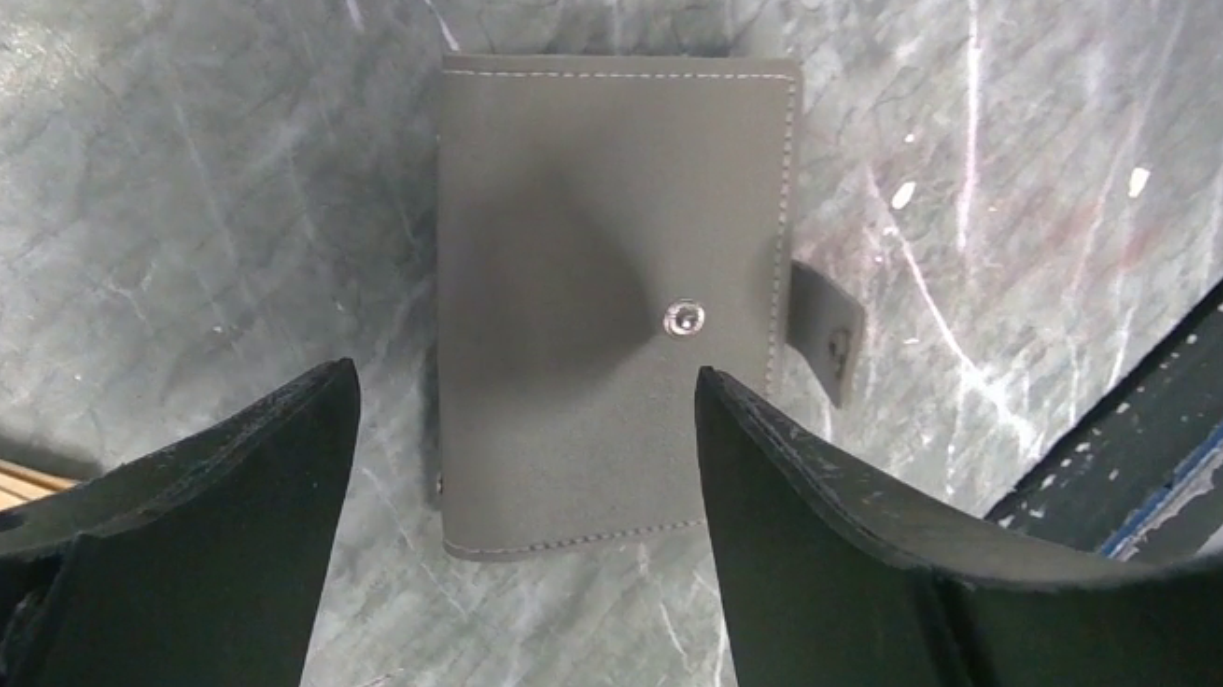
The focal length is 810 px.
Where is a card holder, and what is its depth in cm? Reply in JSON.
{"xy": [611, 154], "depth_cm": 15.5}
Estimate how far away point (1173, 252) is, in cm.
28.5
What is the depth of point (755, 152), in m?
0.164
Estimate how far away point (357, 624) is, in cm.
18.6
